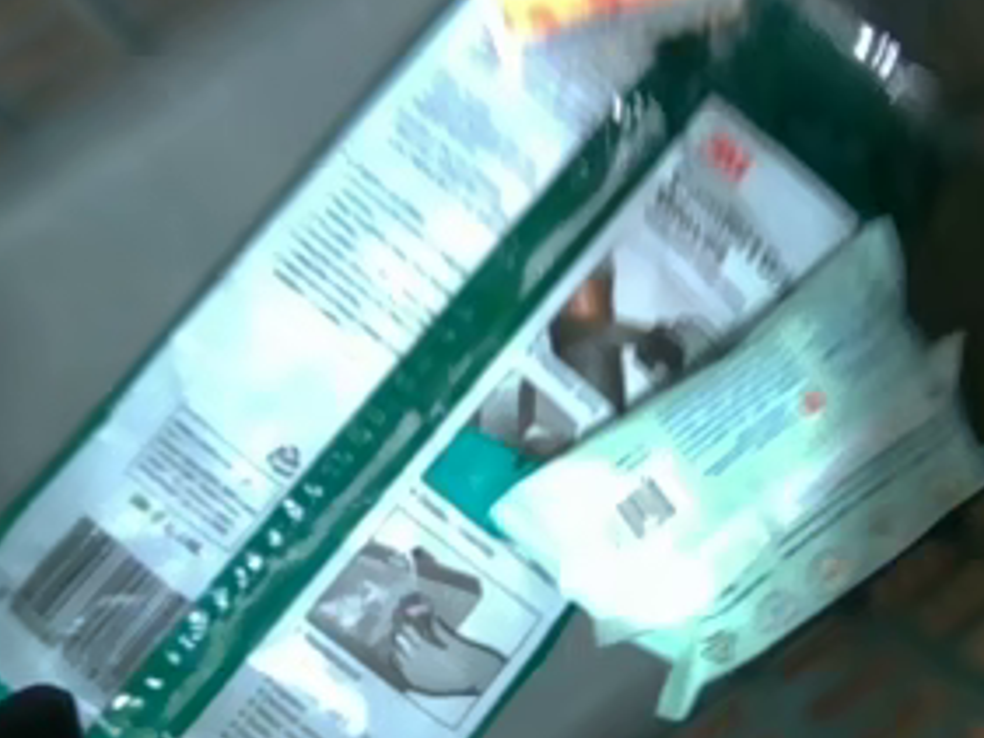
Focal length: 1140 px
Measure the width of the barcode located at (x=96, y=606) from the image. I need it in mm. about 36 millimeters
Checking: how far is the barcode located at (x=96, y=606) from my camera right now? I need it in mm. about 289 millimeters
